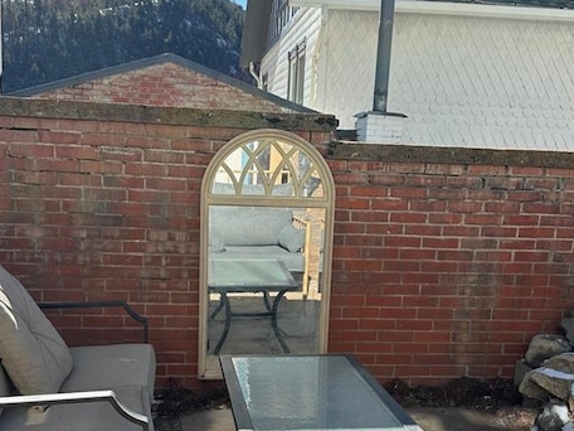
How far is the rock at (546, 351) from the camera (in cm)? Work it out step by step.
Opposite edges: (524, 362), (567, 341)
Actual span ~ 31.1 cm
Span in pixels = sqrt((567 - 524)**2 + (362 - 341)**2) = 48 px
Focal length ~ 660 px
Depth = focal length * actual span / span in pixels = 660 * 31.1 / 48 = 427.6 cm
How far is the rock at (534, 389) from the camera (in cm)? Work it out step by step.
Opposite edges: (525, 372), (547, 402)
Actual span ~ 22.8 cm
Span in pixels = sqrt((547 - 525)**2 + (402 - 372)**2) = 37 px
Depth = focal length * actual span / span in pixels = 660 * 22.8 / 37 = 406.7 cm
